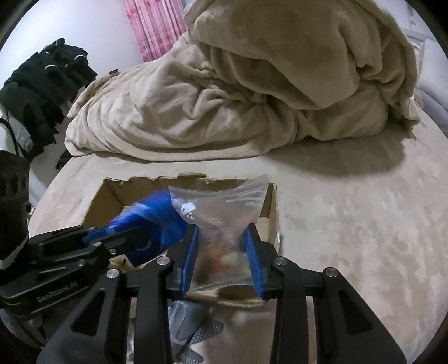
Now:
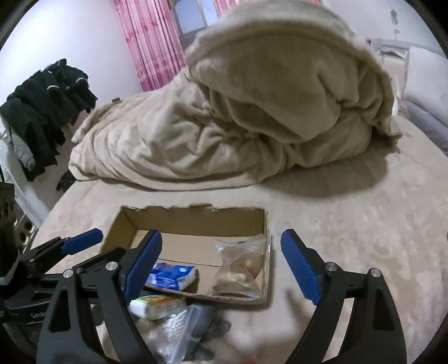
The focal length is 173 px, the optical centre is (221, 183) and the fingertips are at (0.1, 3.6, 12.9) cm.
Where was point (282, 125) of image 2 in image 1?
[294, 86]
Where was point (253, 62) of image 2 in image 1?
[260, 9]
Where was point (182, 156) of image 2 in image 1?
[177, 122]
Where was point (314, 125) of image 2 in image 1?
[331, 90]
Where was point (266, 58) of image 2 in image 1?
[276, 4]
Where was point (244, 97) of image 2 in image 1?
[250, 50]
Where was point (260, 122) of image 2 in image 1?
[269, 82]
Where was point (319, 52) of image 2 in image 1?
[340, 4]
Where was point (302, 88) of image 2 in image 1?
[321, 41]
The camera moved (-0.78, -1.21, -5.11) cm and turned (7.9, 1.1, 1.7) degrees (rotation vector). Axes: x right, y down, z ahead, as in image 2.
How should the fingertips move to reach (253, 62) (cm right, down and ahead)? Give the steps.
Match in image 1: (260, 9)
Lens distortion: too large to triangulate
Depth ≈ 18.6 cm
Right of the camera ≈ 4.2 cm
Down from the camera ≈ -16.1 cm
From the fingertips = (right, down, depth) - fingertips = (4.2, -16.1, 18.6) - (0.1, 3.6, 12.9) = (4.1, -19.7, 5.7) cm
Between the fingers? no
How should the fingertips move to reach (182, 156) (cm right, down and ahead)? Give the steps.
Match in image 1: (177, 122)
Lens distortion: small
Without the rotation = (177, 122) rotated by (-7.9, -1.1, -1.7) degrees = (174, 149)
Disparity in x = 174 - 182 = -8 px, too small to triangulate
Depth ≈ 36.0 cm
Right of the camera ≈ -8.2 cm
Down from the camera ≈ -5.8 cm
From the fingertips = (right, down, depth) - fingertips = (-8.2, -5.8, 36.0) - (0.1, 3.6, 12.9) = (-8.3, -9.4, 23.1) cm
Between the fingers? no
